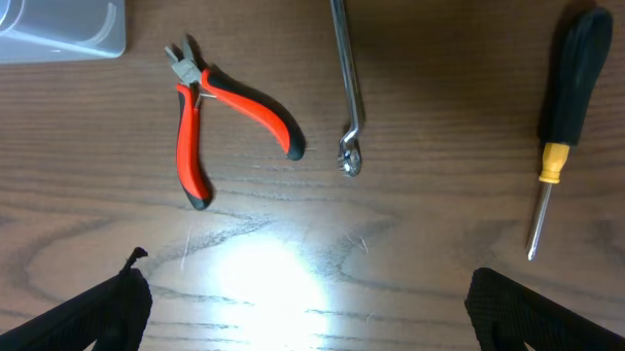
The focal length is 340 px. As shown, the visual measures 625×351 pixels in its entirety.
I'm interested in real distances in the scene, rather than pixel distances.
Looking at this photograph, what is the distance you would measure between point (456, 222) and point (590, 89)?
106 millimetres

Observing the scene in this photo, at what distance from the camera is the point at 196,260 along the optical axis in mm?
235

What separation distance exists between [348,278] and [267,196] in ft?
0.259

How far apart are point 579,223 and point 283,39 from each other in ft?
0.728

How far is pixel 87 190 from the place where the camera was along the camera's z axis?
233mm

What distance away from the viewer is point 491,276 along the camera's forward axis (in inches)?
3.44

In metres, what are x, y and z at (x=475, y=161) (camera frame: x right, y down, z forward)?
(0.103, -0.009, 0.214)

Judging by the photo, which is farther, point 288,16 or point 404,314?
point 404,314

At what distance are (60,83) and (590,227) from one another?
0.364m

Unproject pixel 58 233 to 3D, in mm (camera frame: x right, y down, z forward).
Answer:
(-186, 42, 239)

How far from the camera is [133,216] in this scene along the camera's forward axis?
0.234 metres

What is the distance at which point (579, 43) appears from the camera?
0.613 ft

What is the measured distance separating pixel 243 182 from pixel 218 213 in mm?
28

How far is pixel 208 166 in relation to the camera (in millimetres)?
225

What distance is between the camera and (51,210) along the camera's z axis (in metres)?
0.237

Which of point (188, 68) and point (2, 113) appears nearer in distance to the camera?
point (188, 68)

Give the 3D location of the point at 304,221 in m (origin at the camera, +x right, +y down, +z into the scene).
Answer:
(-0.006, 0.031, 0.226)

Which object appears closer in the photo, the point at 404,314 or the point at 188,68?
the point at 188,68

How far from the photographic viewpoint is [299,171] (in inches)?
8.73

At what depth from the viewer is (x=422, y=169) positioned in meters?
0.216

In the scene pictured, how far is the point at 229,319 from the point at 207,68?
0.576 ft
